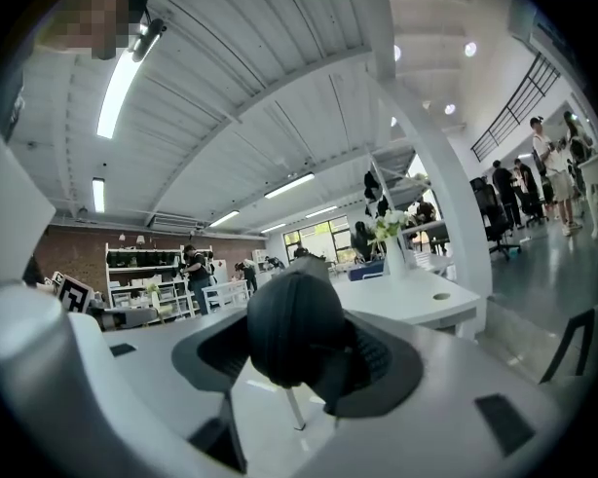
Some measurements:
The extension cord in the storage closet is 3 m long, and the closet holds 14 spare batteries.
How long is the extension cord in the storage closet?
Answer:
3 m
I'd like to know which is nearer the camera: the table at pixel (411, 293) or the spot at pixel (206, 255).
Answer:
The table at pixel (411, 293) is nearer.
Tell me the distance between the camera and the spot at pixel (339, 119). A rough figure will do.
Answer:
6 ft.
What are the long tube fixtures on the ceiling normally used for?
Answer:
Lighting the room
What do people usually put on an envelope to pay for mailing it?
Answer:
A postage stamp
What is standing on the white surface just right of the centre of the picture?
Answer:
A white vase with flowers
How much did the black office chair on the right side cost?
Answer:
The photo doesn't show what the chair cost, so I can't tell.
